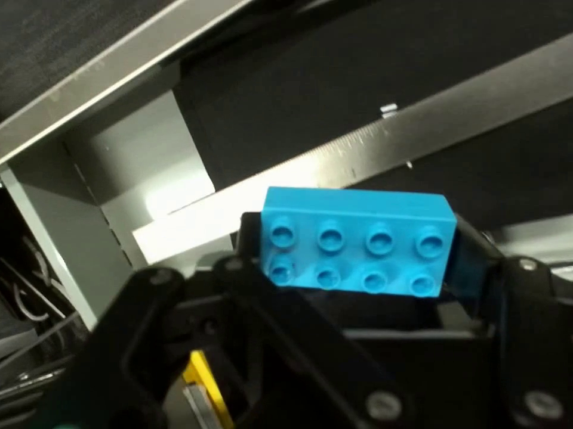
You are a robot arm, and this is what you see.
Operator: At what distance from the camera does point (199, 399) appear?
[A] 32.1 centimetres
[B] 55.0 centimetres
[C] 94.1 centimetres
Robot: A
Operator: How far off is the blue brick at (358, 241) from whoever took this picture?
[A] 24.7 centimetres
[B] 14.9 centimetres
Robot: B
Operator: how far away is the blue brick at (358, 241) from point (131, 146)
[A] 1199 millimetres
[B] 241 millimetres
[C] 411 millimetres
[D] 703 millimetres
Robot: B
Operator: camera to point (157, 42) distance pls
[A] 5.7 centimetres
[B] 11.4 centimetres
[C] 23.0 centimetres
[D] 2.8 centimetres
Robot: C
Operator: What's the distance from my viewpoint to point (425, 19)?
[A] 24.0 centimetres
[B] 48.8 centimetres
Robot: A
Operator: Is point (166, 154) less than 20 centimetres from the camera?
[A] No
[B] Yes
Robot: A
